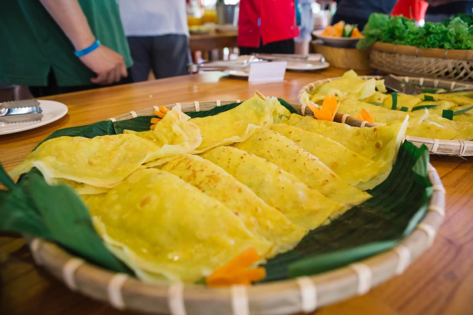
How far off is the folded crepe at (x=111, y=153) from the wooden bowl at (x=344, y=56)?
682 mm
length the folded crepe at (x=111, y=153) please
223 mm
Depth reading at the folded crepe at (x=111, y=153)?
421 mm
